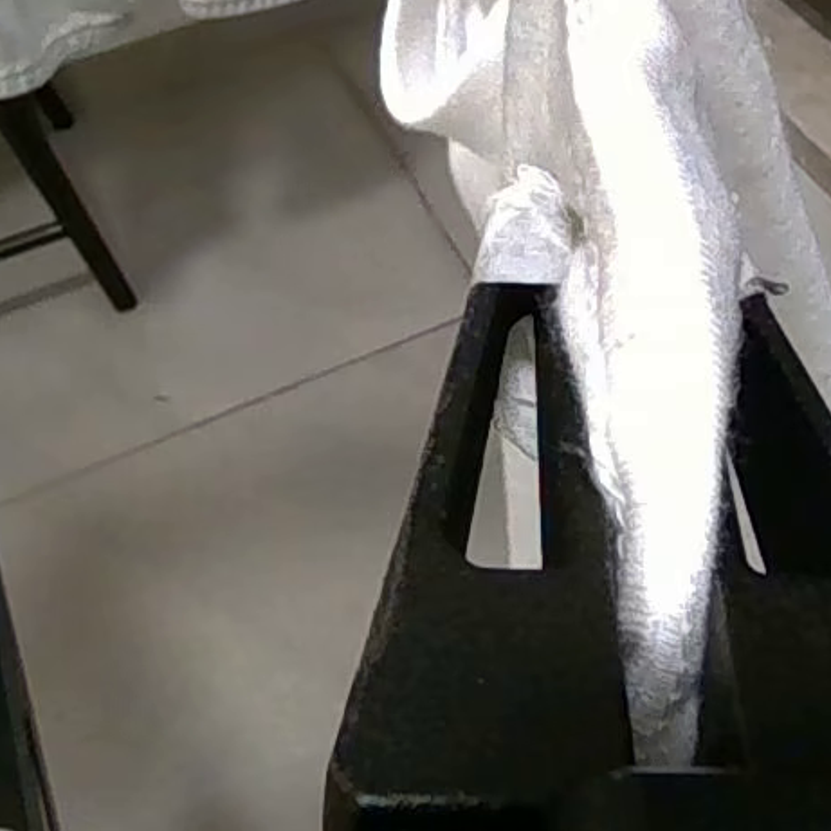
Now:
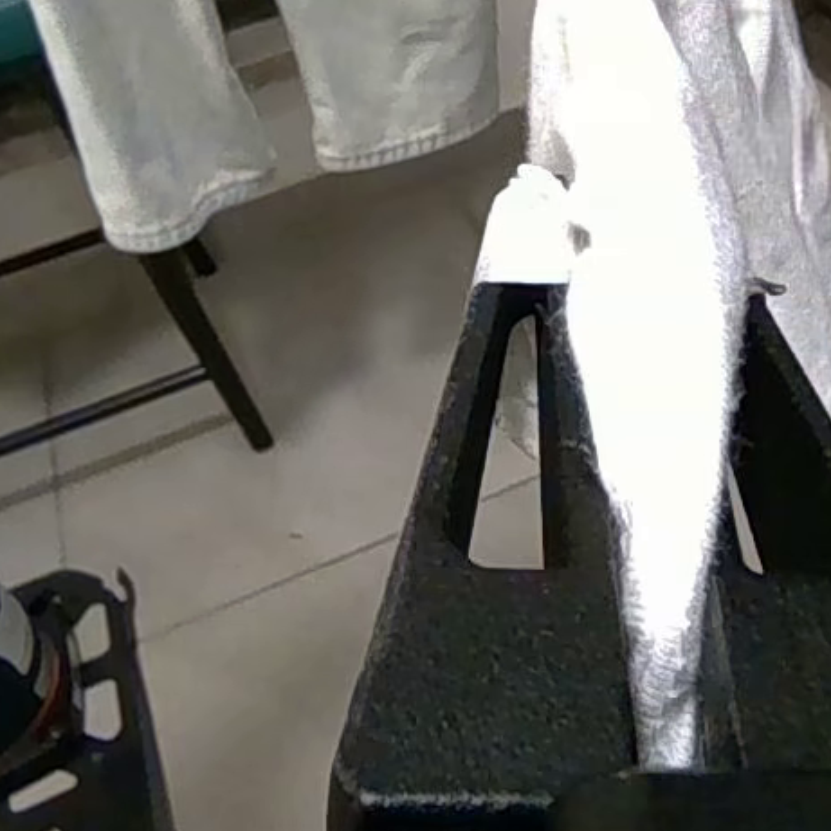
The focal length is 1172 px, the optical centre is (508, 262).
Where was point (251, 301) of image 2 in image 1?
[112, 157]
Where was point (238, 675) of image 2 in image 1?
[101, 538]
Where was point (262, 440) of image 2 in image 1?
[125, 301]
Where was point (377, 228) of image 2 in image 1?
[246, 82]
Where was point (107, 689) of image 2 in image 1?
out of view
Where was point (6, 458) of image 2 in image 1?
out of view
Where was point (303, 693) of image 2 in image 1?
[169, 555]
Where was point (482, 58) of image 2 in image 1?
out of view
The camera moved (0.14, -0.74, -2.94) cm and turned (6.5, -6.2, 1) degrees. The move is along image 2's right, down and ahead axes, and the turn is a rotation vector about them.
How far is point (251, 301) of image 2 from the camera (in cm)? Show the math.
Match in image 1: (112, 157)
Lens distortion: small
With the camera's turn undone = (112, 157) rotated by (-6.5, 6.2, -1) degrees = (249, 297)
Shift in y = 297 - 301 = -4 px, too small to triangulate
Depth ~ 159.9 cm
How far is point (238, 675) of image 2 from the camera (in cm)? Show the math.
Match in image 1: (101, 538)
Lens distortion: small
With the camera's turn undone = (101, 538) rotated by (-6.5, 6.2, -1) degrees = (233, 678)
Shift in x = 233 - 238 = -5 px, too small to triangulate
Depth ~ 112.0 cm
